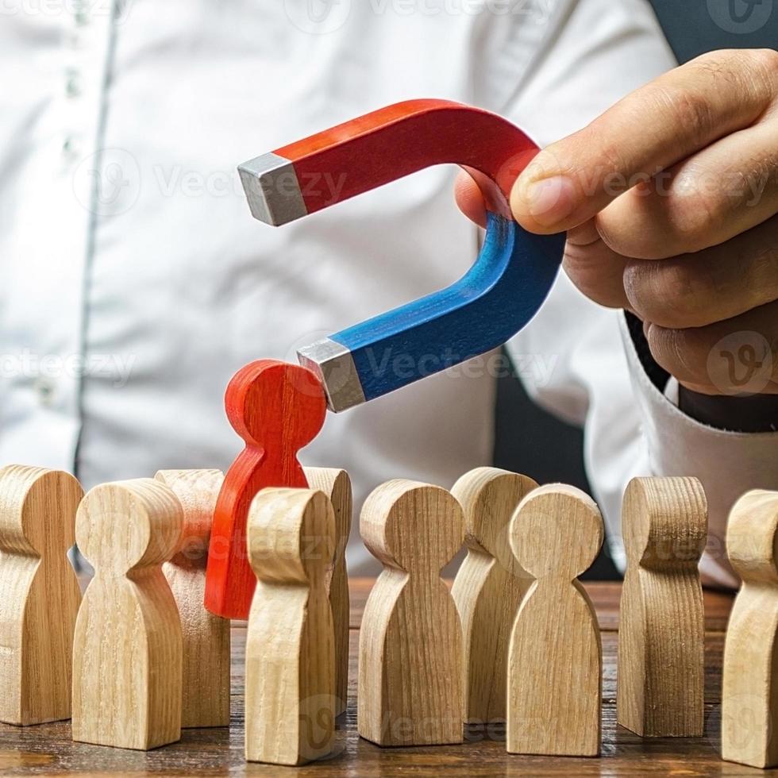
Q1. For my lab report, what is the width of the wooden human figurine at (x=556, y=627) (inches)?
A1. 0.7

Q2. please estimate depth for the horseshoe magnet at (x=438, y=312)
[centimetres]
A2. 34.2

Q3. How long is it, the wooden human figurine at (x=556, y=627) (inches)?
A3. 2.3

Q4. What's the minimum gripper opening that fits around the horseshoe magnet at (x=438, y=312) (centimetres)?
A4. 6.0

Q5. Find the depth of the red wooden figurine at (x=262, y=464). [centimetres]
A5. 32.9

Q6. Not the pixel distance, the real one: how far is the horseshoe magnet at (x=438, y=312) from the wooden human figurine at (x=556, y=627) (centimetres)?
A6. 7.7

